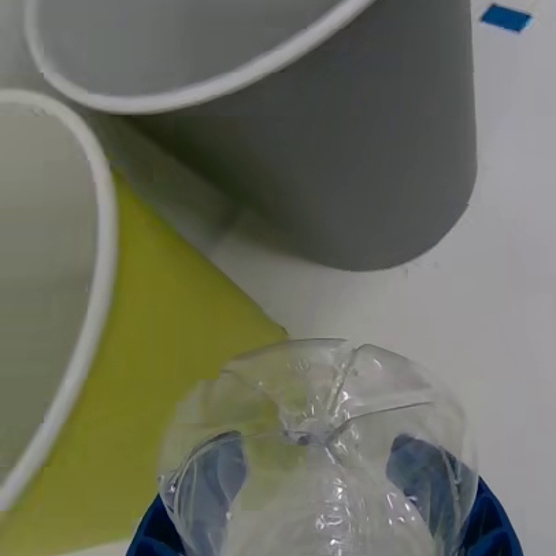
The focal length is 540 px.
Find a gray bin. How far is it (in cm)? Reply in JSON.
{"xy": [330, 85], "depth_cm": 19.5}
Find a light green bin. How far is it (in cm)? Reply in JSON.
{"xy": [129, 403], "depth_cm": 19.6}
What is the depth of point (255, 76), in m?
0.177
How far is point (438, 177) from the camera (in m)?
0.304
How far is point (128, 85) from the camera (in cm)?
27.3
